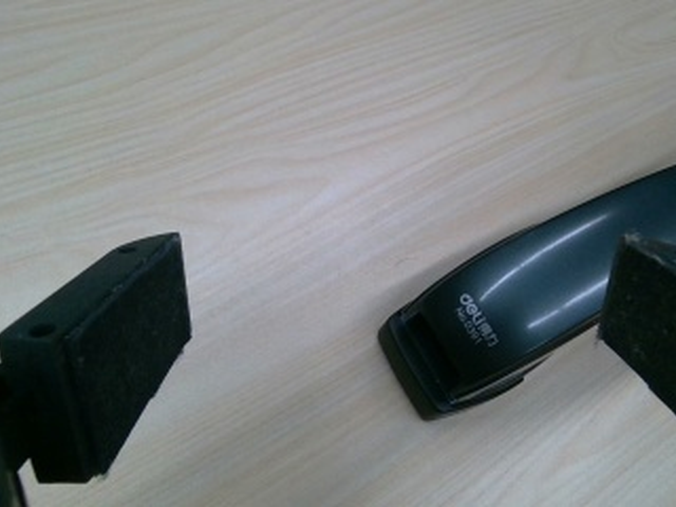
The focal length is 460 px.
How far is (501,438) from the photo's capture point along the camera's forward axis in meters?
0.19

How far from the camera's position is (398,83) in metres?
0.29

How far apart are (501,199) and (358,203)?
0.08m

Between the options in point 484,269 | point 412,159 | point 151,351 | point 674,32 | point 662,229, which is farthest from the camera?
point 674,32

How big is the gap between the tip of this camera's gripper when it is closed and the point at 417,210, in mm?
136

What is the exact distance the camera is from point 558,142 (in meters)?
0.28

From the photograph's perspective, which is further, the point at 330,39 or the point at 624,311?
the point at 330,39

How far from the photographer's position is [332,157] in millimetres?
252

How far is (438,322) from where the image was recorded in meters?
0.18

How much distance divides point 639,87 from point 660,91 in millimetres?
17

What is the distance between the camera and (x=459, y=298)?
0.17 metres

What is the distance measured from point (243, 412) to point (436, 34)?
276 millimetres

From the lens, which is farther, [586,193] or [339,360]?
[586,193]

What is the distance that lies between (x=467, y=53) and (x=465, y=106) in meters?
0.05

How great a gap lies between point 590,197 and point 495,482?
6.80 inches

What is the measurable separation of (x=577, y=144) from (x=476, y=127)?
68mm

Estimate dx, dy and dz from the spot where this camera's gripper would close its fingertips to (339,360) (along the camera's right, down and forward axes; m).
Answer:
(-0.015, 0.044, 0.088)

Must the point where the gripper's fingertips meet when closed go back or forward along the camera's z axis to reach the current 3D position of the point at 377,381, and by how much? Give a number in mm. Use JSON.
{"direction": "forward", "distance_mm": 85}

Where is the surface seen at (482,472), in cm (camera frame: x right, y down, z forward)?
(5.9, 8.9, 18.3)

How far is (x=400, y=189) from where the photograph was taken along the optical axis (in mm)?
248

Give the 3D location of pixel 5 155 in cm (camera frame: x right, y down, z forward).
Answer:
(-15.9, -4.7, 22.8)

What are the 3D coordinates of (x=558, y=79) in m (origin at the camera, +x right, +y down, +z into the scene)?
(0.155, -0.122, 0.312)

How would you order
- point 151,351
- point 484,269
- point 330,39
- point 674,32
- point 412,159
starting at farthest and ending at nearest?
point 674,32 > point 330,39 > point 412,159 > point 484,269 > point 151,351

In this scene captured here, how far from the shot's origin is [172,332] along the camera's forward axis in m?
0.09

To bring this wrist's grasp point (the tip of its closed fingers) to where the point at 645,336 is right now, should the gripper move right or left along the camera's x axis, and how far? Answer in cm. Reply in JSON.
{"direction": "right", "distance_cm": 4.1}

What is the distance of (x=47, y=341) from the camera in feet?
0.20

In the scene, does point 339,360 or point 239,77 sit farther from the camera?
point 239,77
